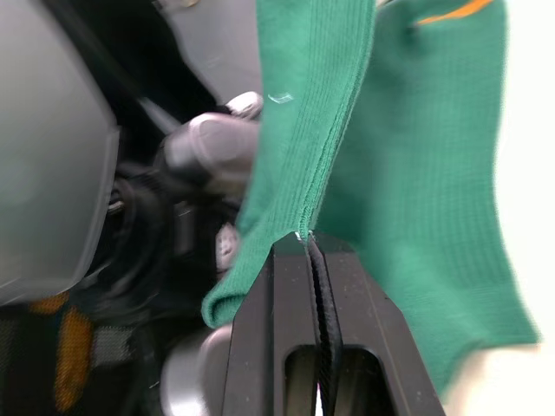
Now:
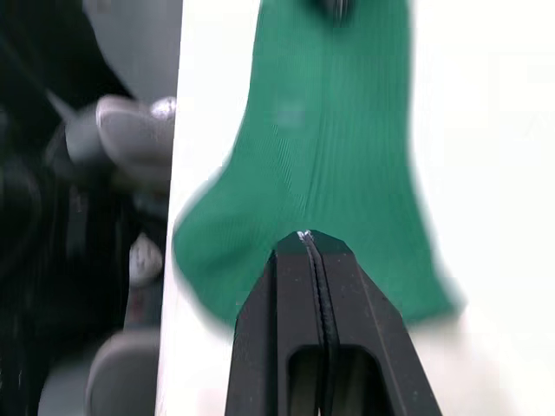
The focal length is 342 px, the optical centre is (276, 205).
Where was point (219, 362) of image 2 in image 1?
hidden
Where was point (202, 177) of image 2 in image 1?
hidden
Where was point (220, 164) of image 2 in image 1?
hidden
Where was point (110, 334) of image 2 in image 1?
hidden
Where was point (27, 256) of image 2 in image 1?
[146, 261]
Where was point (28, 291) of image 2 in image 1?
[148, 290]
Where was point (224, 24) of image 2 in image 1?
hidden
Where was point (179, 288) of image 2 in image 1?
hidden
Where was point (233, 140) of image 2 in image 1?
hidden
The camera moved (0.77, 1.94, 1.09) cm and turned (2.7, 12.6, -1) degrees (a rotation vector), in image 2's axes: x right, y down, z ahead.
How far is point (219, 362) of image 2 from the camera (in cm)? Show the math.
Same point in image 1: hidden, so can't triangulate
Estimated depth ≈ 13.6 cm
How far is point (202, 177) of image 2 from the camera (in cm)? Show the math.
Same point in image 1: hidden, so can't triangulate
Estimated depth ≈ 17.2 cm
